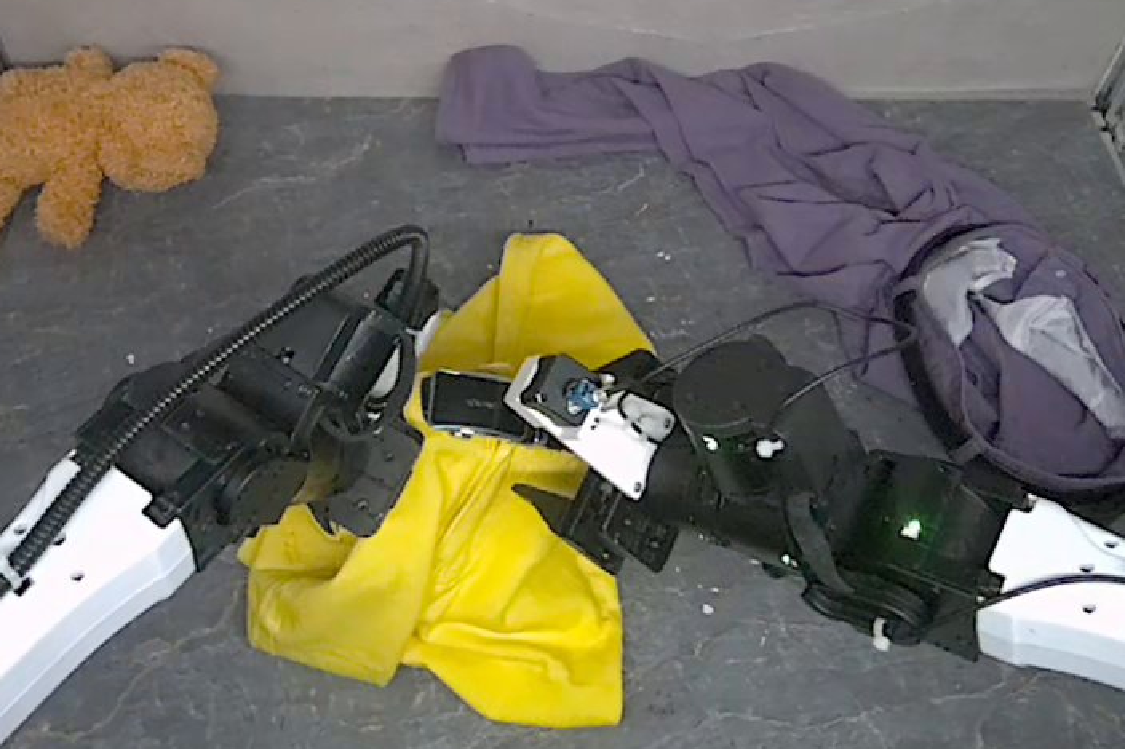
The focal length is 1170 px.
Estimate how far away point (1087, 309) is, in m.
1.02
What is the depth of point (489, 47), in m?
1.21
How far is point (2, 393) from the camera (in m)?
1.01
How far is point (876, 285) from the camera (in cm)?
102.7
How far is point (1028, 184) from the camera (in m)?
1.17
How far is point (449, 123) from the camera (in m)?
1.17
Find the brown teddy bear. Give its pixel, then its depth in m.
(59, 131), 1.076 m
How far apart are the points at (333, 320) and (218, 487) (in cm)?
10.3
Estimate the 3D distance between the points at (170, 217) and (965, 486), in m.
0.81
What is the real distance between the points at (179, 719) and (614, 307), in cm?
48.0
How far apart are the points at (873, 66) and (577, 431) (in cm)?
77.6
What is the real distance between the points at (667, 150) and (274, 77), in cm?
42.3
